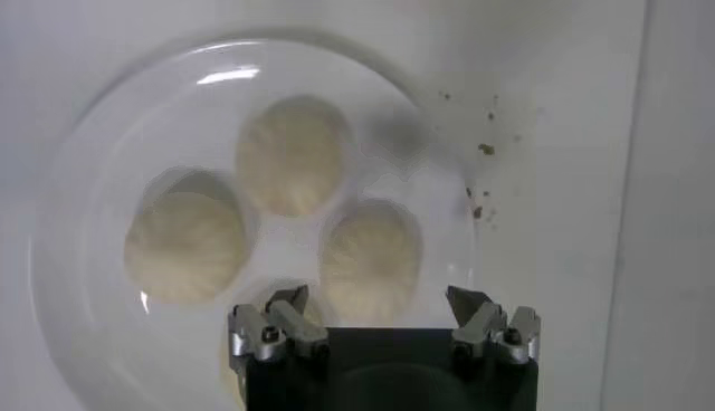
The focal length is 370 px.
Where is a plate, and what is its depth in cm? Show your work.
Pixel: (132, 345)
Endpoints: (33, 296), (441, 142)
Size in pixels = √((441 − 33)² + (296 − 142)²) = 436 px
Real size ≈ 31.0 cm
Distance = focal length × real size / size in pixels = 370 × 31.0 / 436 = 26.3 cm
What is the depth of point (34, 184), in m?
0.260
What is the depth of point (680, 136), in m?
0.317
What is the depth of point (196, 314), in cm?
28.1
